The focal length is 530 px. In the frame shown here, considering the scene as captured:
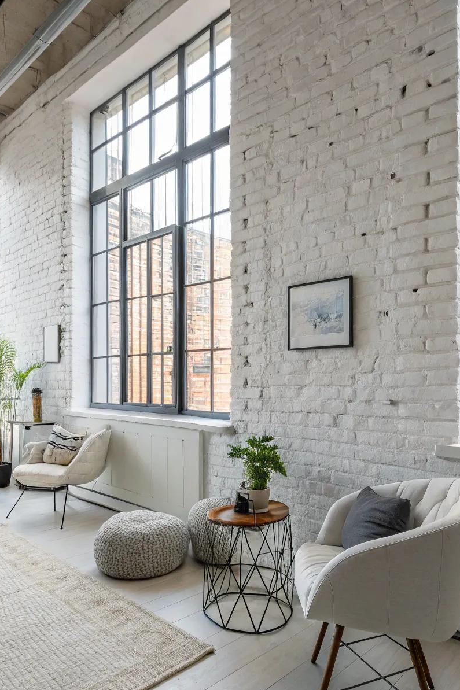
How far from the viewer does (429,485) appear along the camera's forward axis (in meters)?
2.16

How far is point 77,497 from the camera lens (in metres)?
5.01

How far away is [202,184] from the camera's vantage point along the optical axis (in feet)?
14.0

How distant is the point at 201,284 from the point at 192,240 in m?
0.41

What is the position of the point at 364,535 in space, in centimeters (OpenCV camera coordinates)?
(52, 73, 207)

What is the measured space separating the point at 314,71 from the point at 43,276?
12.9 feet

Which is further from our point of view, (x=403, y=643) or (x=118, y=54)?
(x=118, y=54)

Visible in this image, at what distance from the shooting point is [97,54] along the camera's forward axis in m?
4.95

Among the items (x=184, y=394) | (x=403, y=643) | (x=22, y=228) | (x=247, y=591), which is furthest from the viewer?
(x=22, y=228)

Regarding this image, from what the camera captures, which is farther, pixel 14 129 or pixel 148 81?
pixel 14 129

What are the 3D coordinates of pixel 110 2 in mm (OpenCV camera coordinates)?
(-1068, -3074, 4600)

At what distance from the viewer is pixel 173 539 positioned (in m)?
3.14

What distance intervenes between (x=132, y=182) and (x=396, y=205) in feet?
10.2

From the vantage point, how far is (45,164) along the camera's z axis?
19.2ft

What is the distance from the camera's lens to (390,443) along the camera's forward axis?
2624mm

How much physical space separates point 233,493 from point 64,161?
4.04 meters

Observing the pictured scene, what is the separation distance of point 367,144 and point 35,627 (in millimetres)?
2880

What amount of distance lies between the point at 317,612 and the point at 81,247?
4576mm

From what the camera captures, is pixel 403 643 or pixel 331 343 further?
pixel 331 343

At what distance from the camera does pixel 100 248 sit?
5464mm

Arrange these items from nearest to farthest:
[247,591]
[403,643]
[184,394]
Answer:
[403,643]
[247,591]
[184,394]

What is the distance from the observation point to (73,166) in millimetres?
5467

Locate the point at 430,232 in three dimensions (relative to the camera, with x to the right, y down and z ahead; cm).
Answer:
(94, -53, 247)
